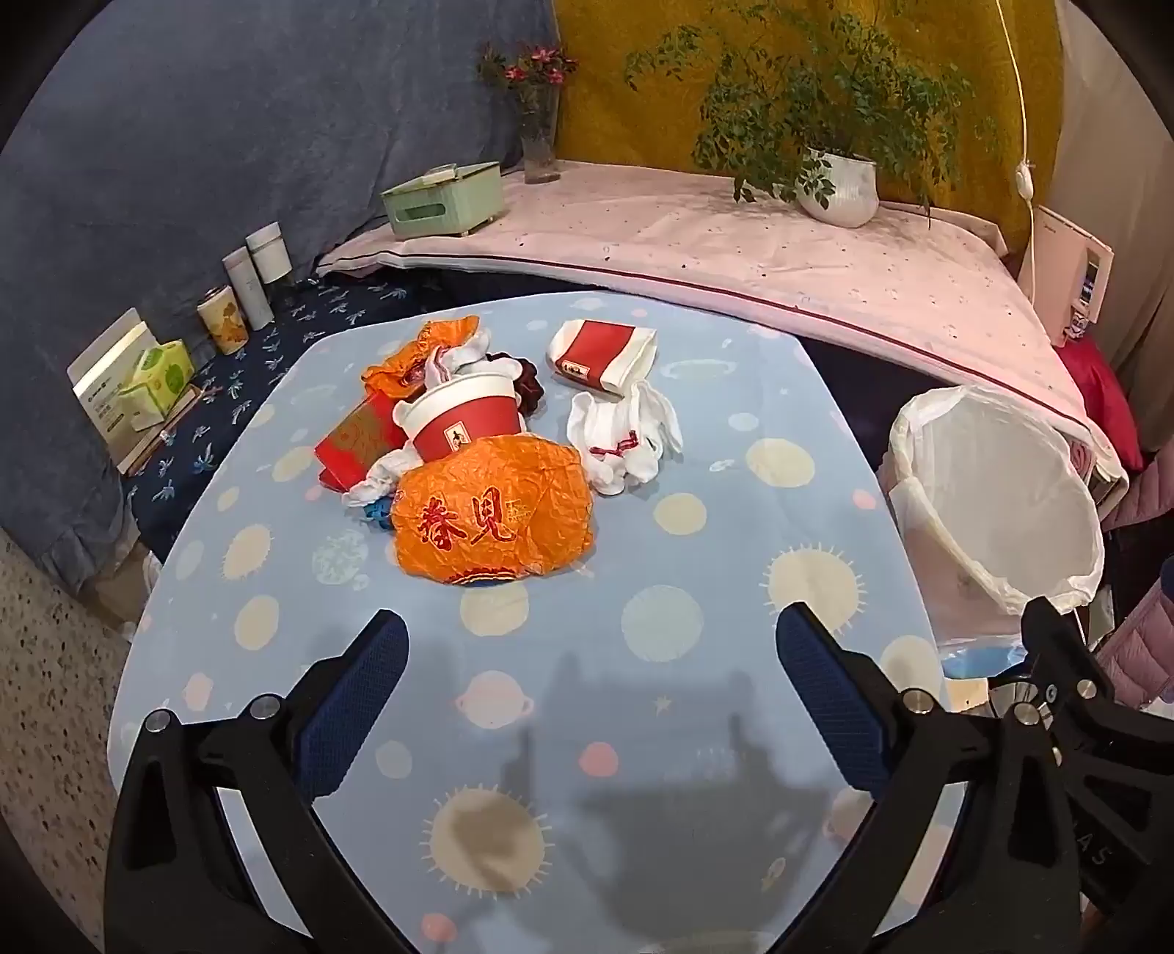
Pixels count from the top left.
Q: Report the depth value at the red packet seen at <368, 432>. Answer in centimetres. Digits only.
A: 35.0
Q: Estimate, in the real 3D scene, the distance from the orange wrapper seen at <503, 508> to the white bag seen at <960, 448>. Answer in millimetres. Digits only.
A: 473
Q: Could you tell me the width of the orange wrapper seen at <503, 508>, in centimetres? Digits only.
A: 9.0
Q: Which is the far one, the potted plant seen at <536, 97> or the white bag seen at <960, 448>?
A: potted plant
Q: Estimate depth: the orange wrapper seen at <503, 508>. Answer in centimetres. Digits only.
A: 28.3
